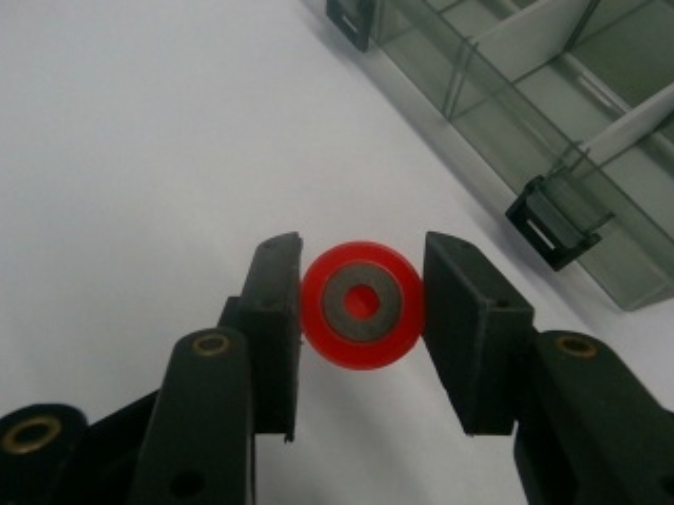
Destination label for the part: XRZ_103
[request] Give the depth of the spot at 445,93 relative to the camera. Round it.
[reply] 0.17m
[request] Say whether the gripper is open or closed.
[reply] Partly open, with an object between its fingers
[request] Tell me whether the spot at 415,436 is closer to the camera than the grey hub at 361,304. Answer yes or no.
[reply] no
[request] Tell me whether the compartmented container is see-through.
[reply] Yes, it is see-through
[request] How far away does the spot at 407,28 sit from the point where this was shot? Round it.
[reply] 0.17m
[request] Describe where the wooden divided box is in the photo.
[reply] The divided box is at the top right, but it's clear plastic, not wooden
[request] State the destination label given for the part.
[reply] The destination label for the part is XRZ_103.
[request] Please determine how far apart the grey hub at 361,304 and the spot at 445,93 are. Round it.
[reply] 0.11m
